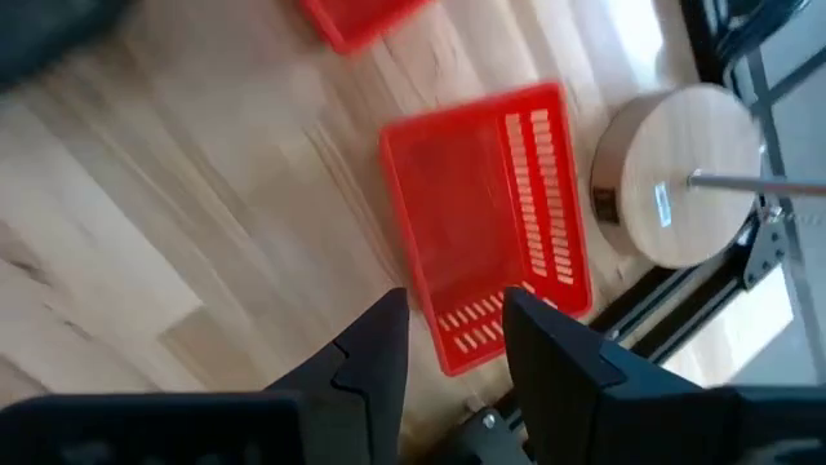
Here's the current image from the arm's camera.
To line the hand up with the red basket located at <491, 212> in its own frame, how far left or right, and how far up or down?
right by 1.6 inches; down by 1.4 inches

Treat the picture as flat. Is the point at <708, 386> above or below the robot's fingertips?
below

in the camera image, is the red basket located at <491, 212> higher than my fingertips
yes

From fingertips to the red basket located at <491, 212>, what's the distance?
about 7.9 inches

